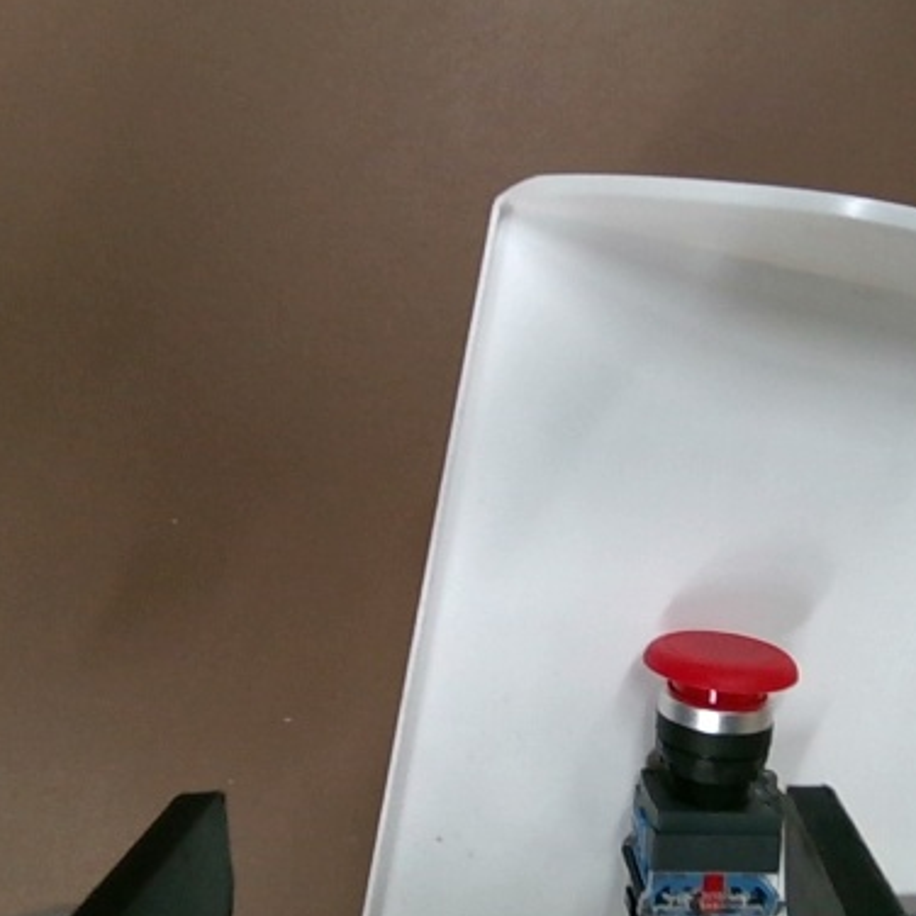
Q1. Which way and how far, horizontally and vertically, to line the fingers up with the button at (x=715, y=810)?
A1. 2 inches right and 1 inch down

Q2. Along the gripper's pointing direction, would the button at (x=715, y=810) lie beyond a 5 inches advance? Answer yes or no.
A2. no

